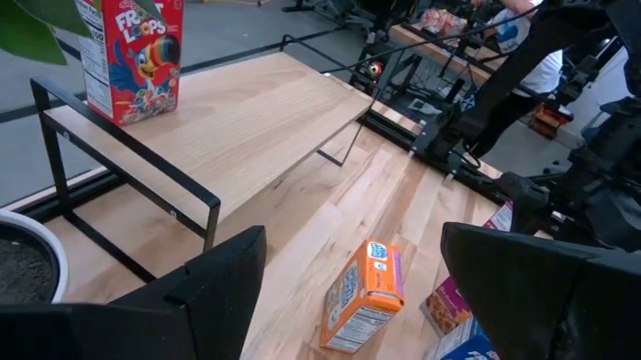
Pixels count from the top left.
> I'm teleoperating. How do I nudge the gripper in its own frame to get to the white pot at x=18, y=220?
left 224mm, down 46mm and forward 105mm
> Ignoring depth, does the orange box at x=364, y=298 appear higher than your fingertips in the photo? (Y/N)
N
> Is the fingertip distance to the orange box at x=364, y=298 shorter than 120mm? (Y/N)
N
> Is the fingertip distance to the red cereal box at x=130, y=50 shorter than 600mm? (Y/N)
Y
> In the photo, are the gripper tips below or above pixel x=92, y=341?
above
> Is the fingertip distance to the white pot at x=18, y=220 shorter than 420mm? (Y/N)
Y
